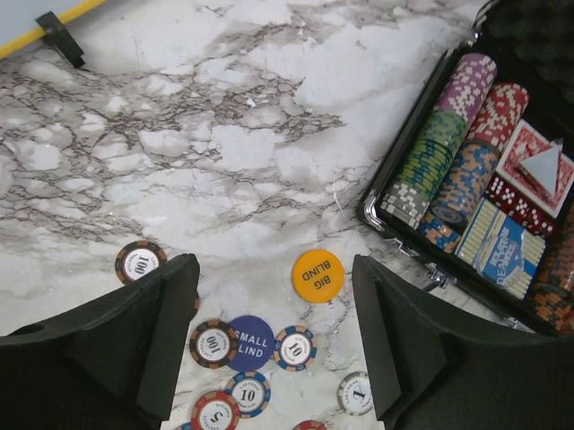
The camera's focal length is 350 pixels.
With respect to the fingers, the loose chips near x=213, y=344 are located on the left.
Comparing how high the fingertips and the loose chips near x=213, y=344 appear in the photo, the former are higher.
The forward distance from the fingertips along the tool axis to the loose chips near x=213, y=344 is 0.027 metres.
